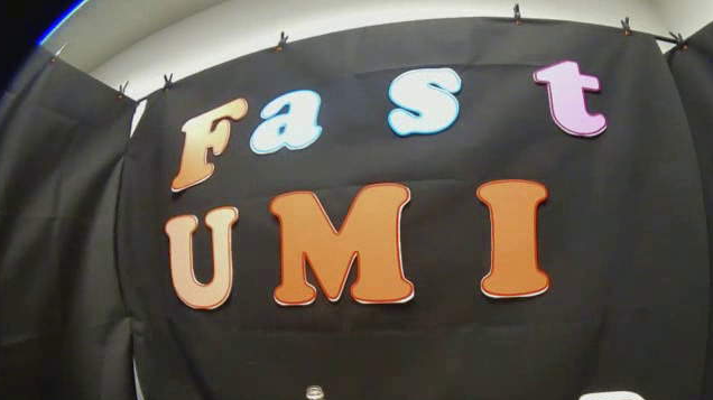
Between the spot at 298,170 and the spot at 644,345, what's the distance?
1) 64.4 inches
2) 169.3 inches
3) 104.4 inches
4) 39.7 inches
4
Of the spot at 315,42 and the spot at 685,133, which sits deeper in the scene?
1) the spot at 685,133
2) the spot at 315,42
2
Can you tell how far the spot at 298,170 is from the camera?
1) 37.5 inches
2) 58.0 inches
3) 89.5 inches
1
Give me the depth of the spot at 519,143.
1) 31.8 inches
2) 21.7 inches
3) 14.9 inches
1
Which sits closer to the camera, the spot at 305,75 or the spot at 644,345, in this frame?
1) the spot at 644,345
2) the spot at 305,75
1
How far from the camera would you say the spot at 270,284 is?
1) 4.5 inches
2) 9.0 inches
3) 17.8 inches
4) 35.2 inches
4
